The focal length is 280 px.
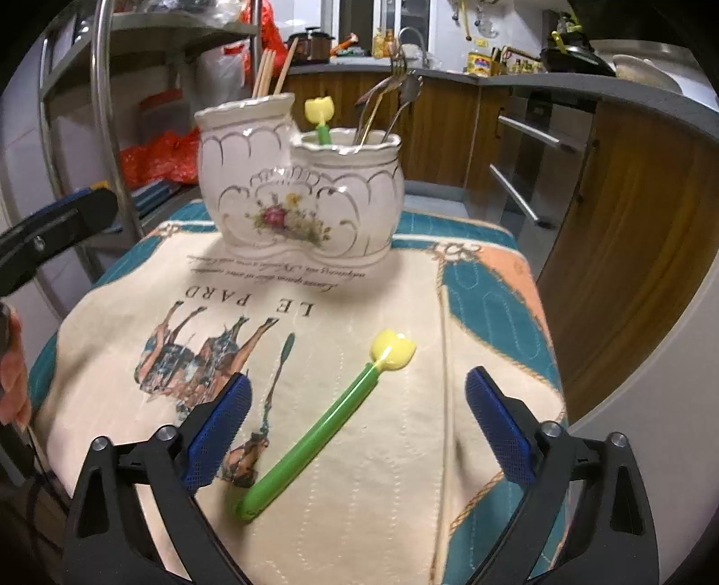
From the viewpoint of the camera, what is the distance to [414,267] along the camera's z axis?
0.734ft

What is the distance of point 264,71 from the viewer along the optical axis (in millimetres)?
178

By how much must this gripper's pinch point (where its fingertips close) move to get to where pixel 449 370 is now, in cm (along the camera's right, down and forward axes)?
(5.1, 0.6, 2.2)

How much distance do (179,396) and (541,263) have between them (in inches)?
29.56

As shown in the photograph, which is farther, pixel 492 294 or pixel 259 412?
pixel 492 294

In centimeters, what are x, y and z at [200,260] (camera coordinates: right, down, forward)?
(-14.7, -3.4, 22.4)

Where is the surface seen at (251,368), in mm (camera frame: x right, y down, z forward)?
(-63, 41, 150)

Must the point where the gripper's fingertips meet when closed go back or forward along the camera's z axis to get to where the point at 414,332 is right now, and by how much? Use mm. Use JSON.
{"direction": "forward", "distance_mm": 44}

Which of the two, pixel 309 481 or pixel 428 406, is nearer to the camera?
pixel 309 481

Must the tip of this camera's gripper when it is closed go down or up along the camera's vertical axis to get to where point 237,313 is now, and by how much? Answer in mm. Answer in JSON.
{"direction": "up", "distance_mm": 25}

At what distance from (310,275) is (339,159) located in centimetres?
9.2

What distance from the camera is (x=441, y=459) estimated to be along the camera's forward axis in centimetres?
11.3

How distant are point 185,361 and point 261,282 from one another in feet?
0.28

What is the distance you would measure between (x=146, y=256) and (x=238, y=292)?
14.7 centimetres

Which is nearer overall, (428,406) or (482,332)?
(428,406)

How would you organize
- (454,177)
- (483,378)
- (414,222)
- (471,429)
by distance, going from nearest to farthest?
(483,378)
(471,429)
(414,222)
(454,177)

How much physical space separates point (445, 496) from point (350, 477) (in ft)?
0.15

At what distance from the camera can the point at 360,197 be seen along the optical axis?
173 millimetres

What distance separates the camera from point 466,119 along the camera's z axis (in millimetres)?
1196

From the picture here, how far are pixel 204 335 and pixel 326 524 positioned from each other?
0.14m

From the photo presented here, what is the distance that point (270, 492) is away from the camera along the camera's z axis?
97 mm

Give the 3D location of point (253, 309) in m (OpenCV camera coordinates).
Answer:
(-0.074, 0.009, 0.184)

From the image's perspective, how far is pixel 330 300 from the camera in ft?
0.64

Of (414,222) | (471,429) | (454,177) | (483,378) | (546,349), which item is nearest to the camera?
(483,378)

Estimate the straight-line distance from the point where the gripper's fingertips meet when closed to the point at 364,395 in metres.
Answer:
0.02

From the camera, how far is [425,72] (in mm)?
1051

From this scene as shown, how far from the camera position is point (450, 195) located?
5.029ft
